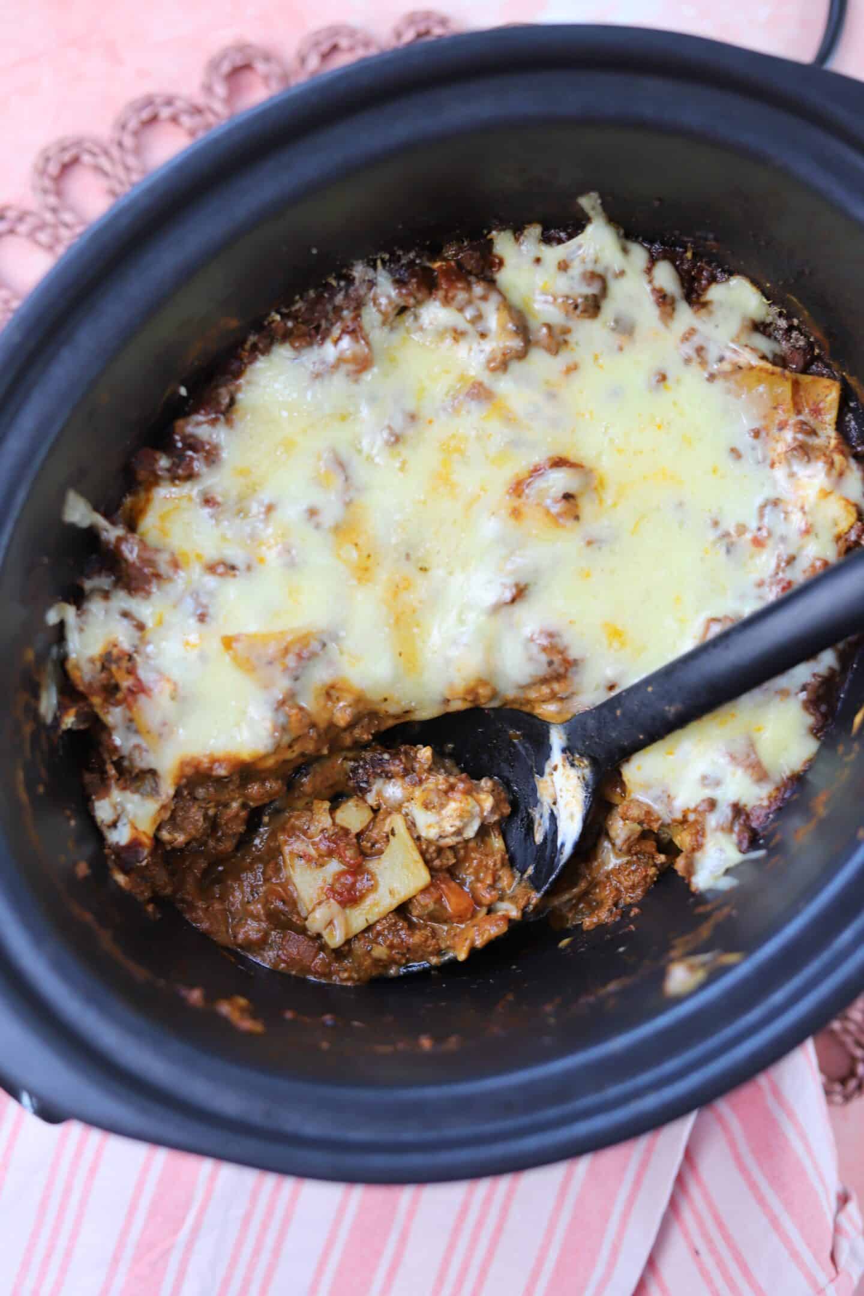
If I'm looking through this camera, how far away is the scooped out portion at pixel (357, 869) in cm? 40.6 cm
